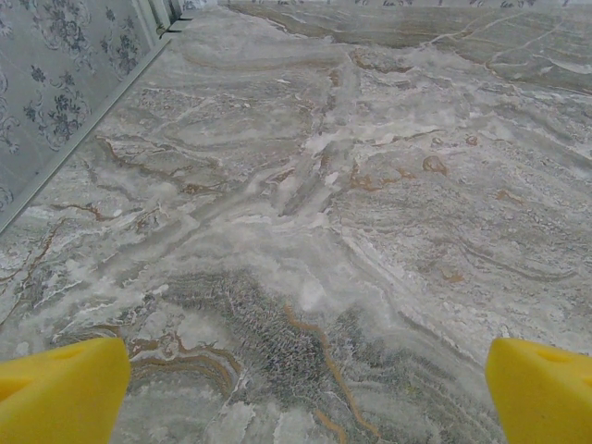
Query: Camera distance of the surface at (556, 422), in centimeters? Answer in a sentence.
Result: The z-distance from the camera to the surface at (556, 422) is 6.9 cm.
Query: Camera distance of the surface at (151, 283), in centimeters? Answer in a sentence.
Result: The z-distance from the camera to the surface at (151, 283) is 17.7 cm.
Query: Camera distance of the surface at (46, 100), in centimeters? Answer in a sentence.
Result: The z-distance from the camera to the surface at (46, 100) is 31.7 cm.
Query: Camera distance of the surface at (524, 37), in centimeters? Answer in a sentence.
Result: The z-distance from the camera to the surface at (524, 37) is 29.5 cm.
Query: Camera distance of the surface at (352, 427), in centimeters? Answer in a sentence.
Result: The z-distance from the camera to the surface at (352, 427) is 13.3 cm.
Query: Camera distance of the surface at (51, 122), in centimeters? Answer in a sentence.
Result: The z-distance from the camera to the surface at (51, 122) is 32.2 cm.
